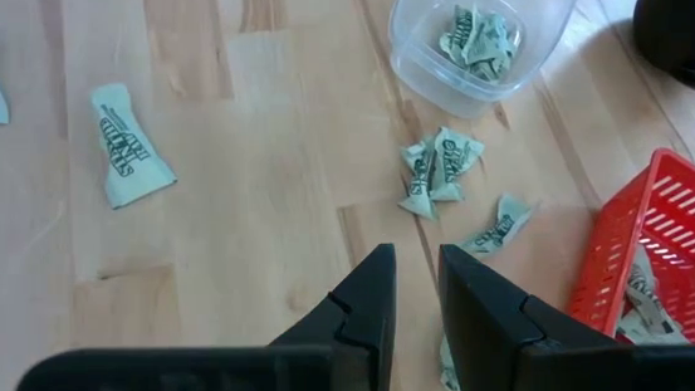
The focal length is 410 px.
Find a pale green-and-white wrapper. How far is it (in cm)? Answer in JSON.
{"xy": [140, 172], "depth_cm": 21.3}
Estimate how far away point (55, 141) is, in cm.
21.4
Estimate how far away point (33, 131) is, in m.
0.21
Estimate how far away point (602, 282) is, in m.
0.22
